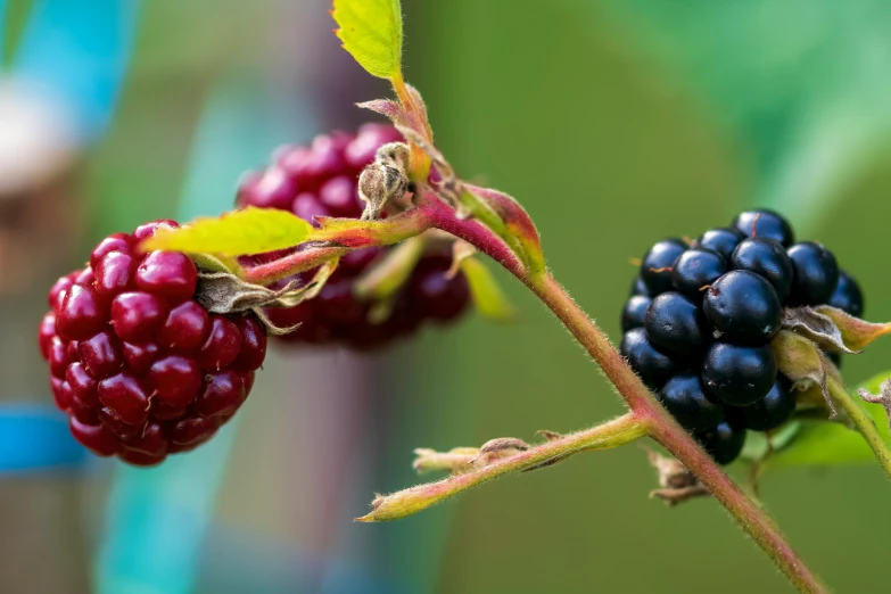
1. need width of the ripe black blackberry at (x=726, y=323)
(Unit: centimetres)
1.9 cm.
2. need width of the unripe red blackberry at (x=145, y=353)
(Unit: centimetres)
1.8 cm.
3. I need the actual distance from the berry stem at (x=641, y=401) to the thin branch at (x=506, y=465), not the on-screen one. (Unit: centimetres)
1.2 cm.
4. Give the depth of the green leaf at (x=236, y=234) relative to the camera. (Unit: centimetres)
9.3 cm.
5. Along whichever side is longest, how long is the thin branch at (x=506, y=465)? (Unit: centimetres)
2.4 cm.
